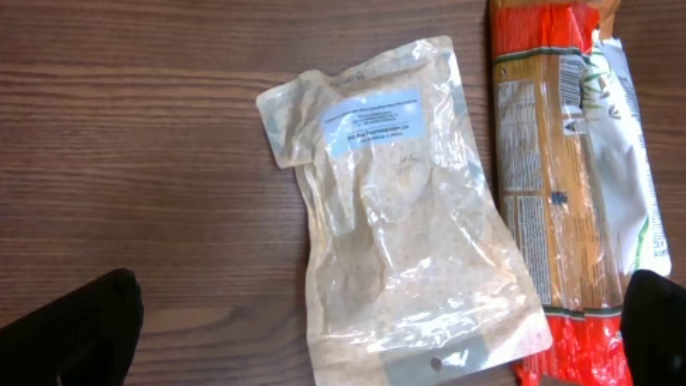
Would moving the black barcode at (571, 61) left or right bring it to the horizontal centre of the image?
left
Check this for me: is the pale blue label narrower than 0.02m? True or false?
false
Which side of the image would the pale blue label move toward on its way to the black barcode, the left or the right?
right
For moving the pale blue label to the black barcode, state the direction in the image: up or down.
up
